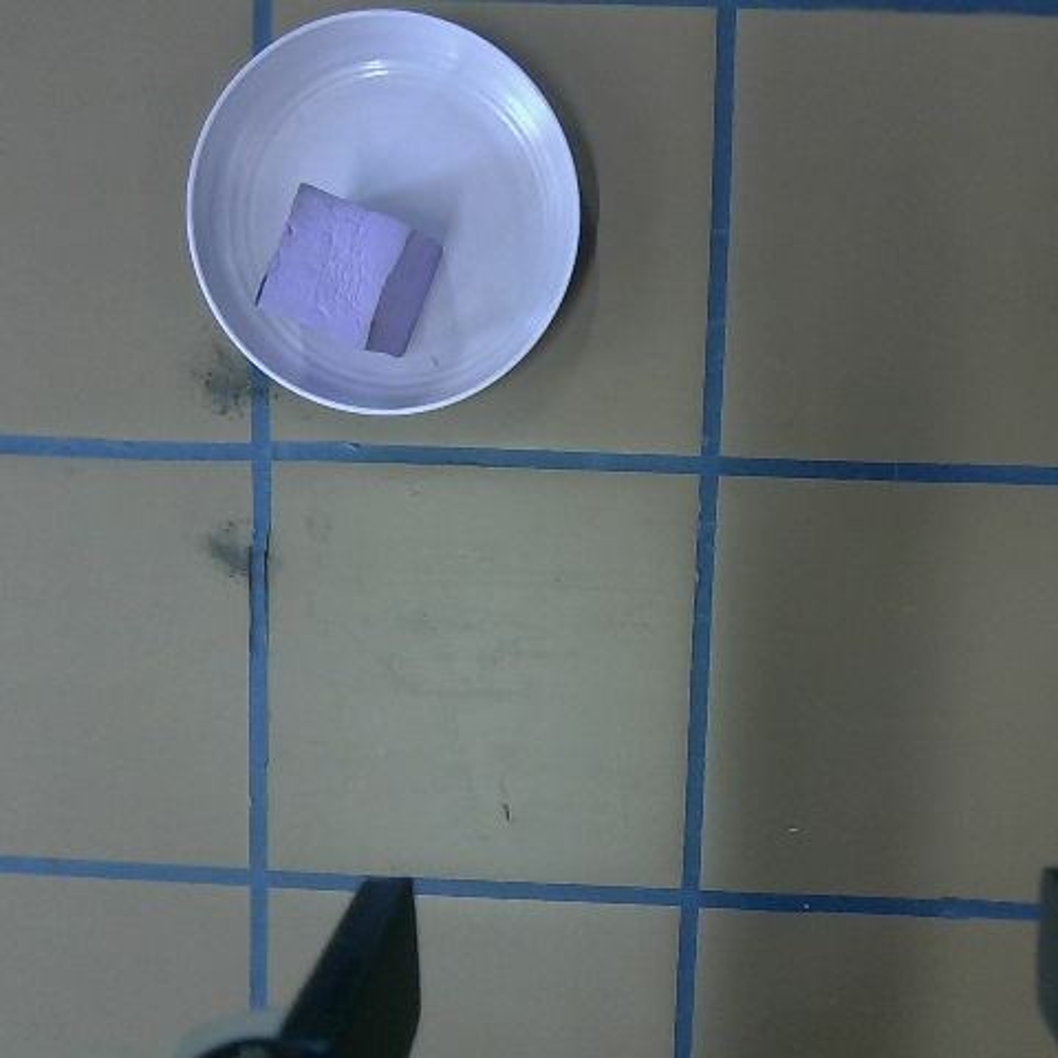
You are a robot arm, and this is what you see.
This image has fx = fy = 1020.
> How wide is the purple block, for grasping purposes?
~76 mm
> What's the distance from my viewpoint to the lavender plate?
~525 mm
